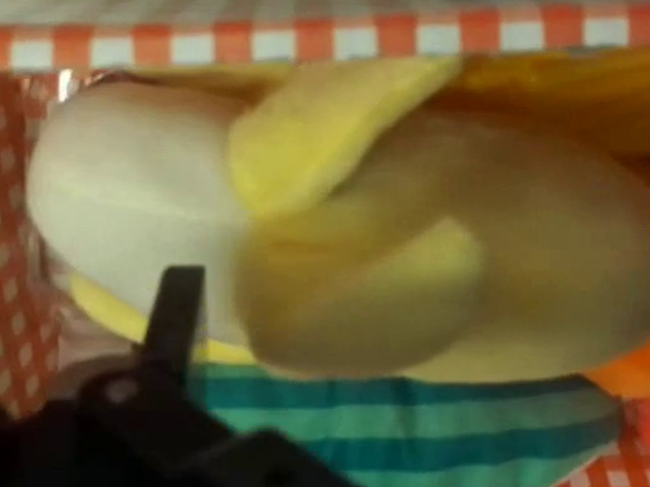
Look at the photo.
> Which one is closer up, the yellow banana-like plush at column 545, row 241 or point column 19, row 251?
Measured from the camera, the closer of the yellow banana-like plush at column 545, row 241 and point column 19, row 251 is the yellow banana-like plush at column 545, row 241.
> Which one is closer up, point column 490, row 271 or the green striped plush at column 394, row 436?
Measured from the camera, the closer of point column 490, row 271 and the green striped plush at column 394, row 436 is point column 490, row 271.
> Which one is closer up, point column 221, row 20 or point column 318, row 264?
Measured from the camera, the closer of point column 221, row 20 and point column 318, row 264 is point column 221, row 20.
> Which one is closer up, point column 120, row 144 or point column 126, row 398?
Measured from the camera, the closer of point column 120, row 144 and point column 126, row 398 is point column 126, row 398.
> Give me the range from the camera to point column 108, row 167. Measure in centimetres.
The distance from the camera to point column 108, row 167 comes out to 17.2 centimeters.
